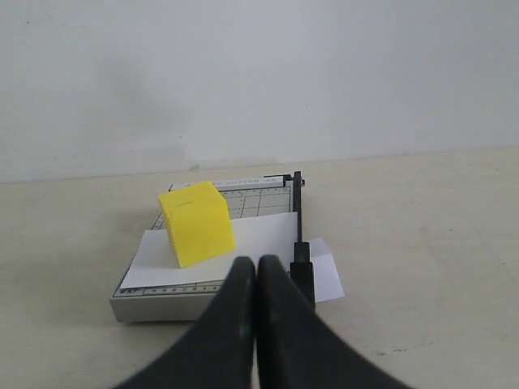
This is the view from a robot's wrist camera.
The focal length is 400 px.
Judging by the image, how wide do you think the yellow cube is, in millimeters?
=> Approx. 62 mm.
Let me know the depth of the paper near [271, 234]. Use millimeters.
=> Approx. 446 mm.
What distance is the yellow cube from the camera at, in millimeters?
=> Approx. 399 mm.
